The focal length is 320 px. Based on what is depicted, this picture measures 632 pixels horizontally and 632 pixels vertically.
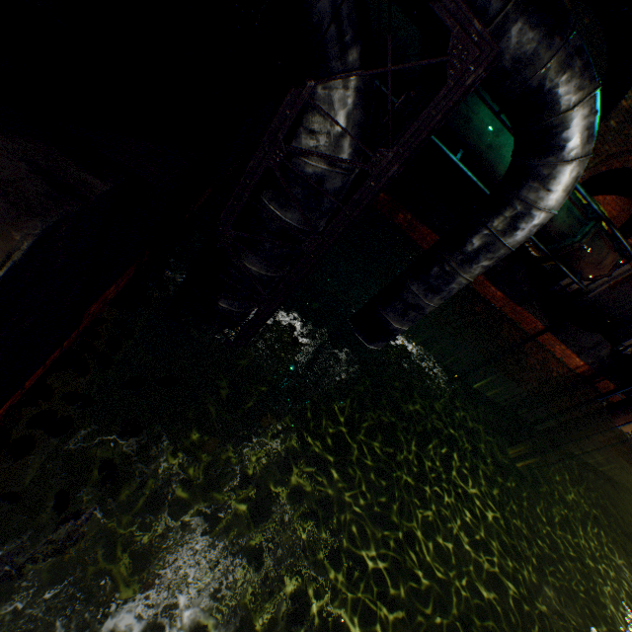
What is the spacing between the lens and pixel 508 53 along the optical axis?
7.48ft

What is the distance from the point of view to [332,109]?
68.6 inches

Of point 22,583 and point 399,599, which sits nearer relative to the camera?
point 22,583

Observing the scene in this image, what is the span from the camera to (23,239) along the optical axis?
2.80 ft

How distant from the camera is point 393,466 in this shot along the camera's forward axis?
8.96m

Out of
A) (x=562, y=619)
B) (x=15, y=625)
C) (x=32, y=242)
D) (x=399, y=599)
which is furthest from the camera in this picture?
(x=562, y=619)

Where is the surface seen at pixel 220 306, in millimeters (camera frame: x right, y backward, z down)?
(-828, -2744, -81)

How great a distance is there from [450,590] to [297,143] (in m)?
10.3

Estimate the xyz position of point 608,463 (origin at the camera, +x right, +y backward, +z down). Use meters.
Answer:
(14.91, -16.09, 7.52)

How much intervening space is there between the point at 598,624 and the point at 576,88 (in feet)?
53.4

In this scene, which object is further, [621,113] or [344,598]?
[621,113]

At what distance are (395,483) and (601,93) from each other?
1174 cm

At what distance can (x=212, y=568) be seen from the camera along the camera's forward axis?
5039mm

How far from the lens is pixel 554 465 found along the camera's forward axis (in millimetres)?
14727

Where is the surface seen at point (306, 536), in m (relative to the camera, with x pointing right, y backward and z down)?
(-0.19, -6.43, 4.49)

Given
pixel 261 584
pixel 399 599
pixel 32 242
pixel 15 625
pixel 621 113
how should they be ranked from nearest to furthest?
1. pixel 32 242
2. pixel 15 625
3. pixel 261 584
4. pixel 399 599
5. pixel 621 113

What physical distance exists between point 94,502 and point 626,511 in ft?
80.9

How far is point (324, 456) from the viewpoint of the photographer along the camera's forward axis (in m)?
7.96

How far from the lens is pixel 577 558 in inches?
471

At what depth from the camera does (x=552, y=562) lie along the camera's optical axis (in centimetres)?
1115

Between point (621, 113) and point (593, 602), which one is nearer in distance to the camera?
point (621, 113)

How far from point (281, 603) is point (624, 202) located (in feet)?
73.5

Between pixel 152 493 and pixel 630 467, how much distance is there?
22.3m
